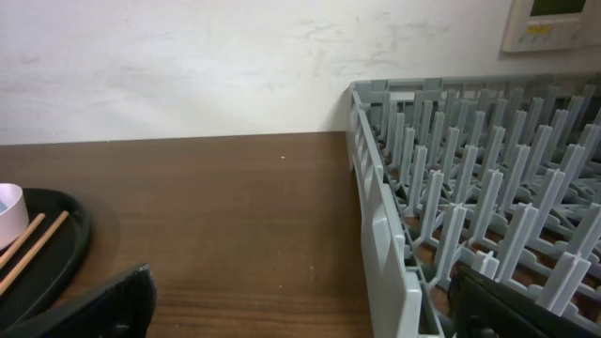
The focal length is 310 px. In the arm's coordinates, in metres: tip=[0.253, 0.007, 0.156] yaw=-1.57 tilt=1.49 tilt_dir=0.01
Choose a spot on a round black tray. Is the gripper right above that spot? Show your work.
Round black tray: pixel (32, 294)
Spot straight below the gripper: below the image
Gap right in the image: about -0.275 m
Gap up in the image: about 0.130 m
Image right, in the arm's axes = (cos(yaw), sin(yaw)) = (cos(-1.57), sin(-1.57)) = (0.001, -1.000)
Image up, in the arm's axes = (-sin(yaw), cos(yaw)) = (1.000, 0.001)
Move = gap right * image right + gap up * image up = -0.275 * (0.001, -1.000) + 0.130 * (1.000, 0.001) = (0.130, 0.275) m
Goal = tip + move = (0.253, 0.007) + (0.130, 0.275) = (0.383, 0.282) m
Length of the move = sqrt(0.130^2 + 0.275^2) = 0.304 m
Lined up (within 0.02 m)? 0.304 >= 0.02, so no
